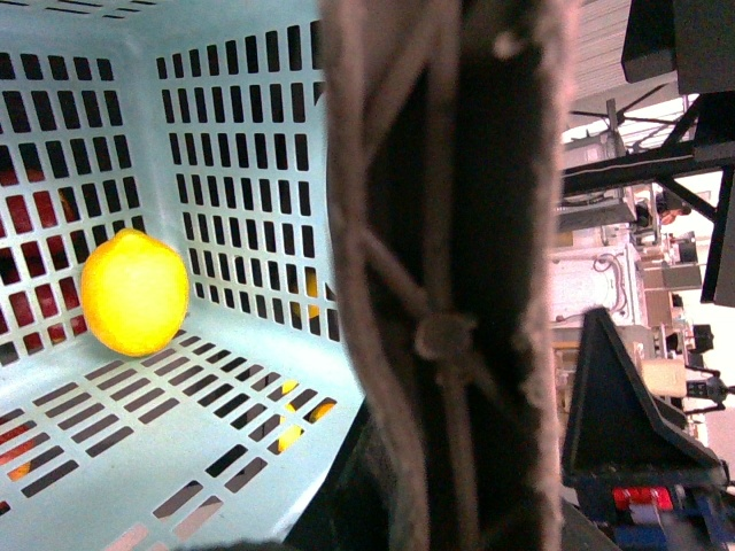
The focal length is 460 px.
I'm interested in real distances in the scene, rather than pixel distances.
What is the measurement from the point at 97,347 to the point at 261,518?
0.624ft

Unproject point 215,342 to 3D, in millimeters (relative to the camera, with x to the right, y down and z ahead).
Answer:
(-109, 44, 330)

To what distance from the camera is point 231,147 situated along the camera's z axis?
263 mm

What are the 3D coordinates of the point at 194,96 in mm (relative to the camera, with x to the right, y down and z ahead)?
(-109, -116, 287)

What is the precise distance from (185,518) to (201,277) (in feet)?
0.588

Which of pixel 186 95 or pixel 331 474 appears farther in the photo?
pixel 186 95

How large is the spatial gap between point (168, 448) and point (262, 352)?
0.091 metres

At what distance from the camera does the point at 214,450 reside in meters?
0.245

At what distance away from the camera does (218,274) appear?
13.19 inches

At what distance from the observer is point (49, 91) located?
261 mm

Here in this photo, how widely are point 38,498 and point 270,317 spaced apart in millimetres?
161

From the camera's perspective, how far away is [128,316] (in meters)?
0.289

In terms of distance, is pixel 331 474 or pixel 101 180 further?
pixel 101 180

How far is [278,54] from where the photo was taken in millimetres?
253

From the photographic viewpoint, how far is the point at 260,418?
264 millimetres

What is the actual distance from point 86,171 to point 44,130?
33mm

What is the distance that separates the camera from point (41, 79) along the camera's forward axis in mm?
259

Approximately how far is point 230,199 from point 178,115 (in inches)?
2.44

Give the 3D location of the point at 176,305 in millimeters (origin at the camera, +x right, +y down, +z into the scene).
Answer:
(-130, 16, 311)

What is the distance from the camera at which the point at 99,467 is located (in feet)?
0.767

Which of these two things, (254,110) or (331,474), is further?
(254,110)
